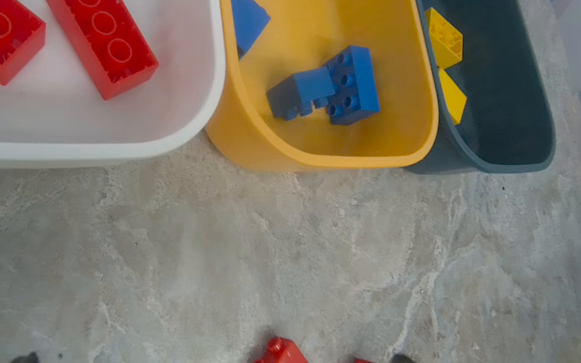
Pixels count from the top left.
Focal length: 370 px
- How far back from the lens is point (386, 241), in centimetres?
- It's about 31.8 centimetres away.
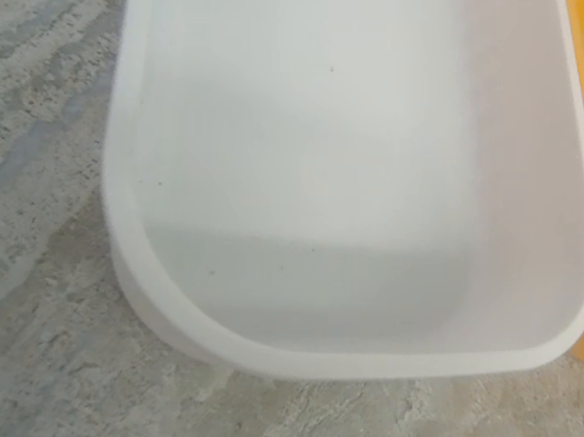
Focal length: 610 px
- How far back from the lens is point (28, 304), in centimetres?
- It's about 20.5 centimetres away.
